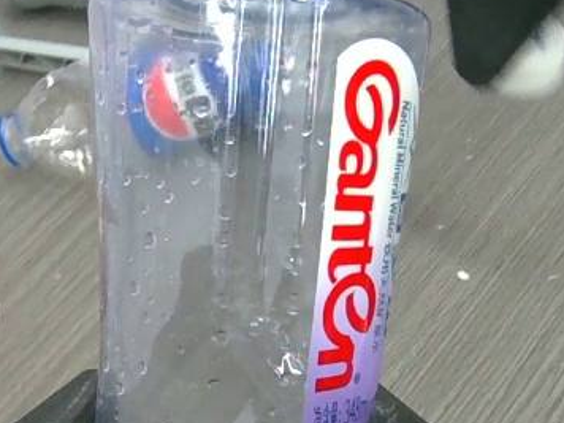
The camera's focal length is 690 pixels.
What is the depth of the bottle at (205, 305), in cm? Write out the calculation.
Physical size ≈ 4.5 cm
Endpoints: (101, 302), (391, 311)
Size in pixels = √((391 − 101)² + (311 − 302)²) = 290 px
Depth = focal length × physical size / size in pixels = 690 × 4.5 / 290 = 10.7 cm
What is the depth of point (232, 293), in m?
0.10
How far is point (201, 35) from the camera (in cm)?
9.0
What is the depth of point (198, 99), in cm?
9.2
